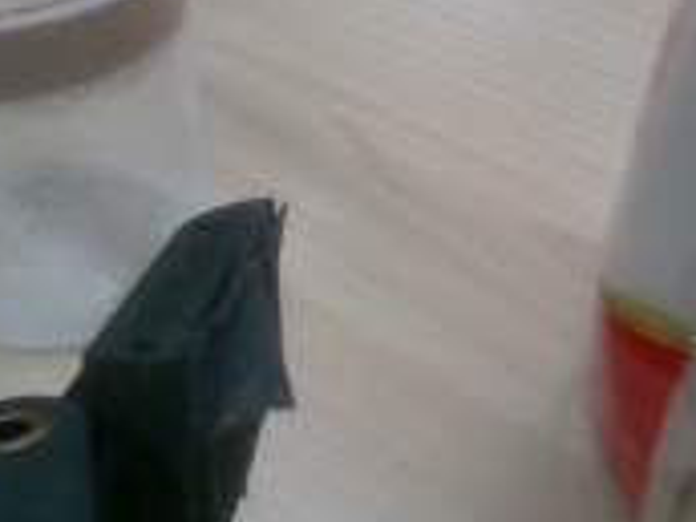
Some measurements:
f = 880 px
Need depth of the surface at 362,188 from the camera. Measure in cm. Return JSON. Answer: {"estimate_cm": 27.2}
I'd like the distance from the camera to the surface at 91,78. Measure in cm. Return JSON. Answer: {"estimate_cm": 18.2}
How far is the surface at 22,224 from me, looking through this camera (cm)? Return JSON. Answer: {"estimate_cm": 20.4}
